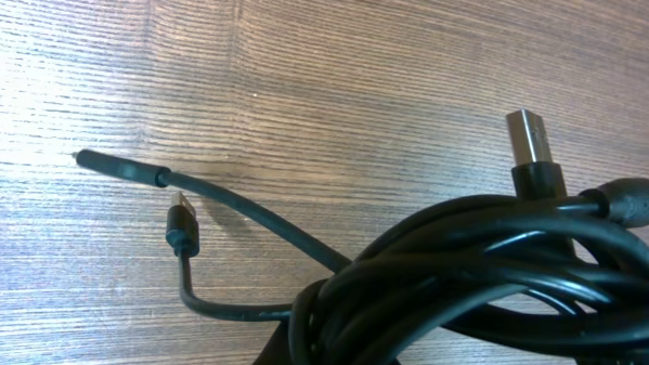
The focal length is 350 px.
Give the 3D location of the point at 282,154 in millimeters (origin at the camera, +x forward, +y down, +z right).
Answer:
(177, -14, -21)

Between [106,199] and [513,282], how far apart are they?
0.533 feet

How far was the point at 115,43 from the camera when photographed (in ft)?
0.51

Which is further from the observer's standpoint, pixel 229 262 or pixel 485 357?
pixel 485 357

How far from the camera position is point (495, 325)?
0.07 metres

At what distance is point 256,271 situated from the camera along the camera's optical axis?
0.584 feet

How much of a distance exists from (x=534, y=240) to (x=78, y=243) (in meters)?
0.17

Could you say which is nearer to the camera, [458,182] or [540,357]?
[458,182]

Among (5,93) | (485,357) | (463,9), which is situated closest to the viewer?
(5,93)

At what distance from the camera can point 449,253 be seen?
0.07 meters

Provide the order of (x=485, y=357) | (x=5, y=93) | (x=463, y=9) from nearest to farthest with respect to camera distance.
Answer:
(x=5, y=93) < (x=463, y=9) < (x=485, y=357)

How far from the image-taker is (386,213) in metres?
0.19

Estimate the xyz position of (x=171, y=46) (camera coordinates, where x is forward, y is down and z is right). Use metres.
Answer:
(0.160, -0.062, -0.069)

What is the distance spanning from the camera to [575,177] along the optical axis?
228 mm

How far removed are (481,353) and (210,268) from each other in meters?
0.18

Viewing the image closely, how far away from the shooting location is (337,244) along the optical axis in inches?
7.41

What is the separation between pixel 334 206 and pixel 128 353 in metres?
0.12

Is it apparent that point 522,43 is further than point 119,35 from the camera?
Yes

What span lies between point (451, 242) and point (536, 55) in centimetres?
19.9

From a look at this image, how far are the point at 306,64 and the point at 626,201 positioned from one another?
0.14m

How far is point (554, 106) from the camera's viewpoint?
218 millimetres

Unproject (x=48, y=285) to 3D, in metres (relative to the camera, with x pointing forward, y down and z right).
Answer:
(0.154, 0.045, -0.121)

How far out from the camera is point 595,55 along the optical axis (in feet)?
0.73
